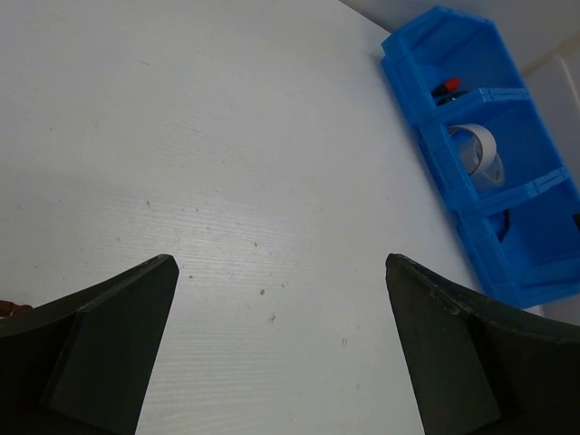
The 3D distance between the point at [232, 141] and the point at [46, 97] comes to 162 mm.
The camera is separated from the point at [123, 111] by 314 mm.
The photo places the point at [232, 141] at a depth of 370 mm.
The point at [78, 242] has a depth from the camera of 263 mm.
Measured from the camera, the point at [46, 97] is 282 mm away.
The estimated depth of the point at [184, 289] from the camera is 296 mm.
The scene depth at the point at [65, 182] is 271 mm.
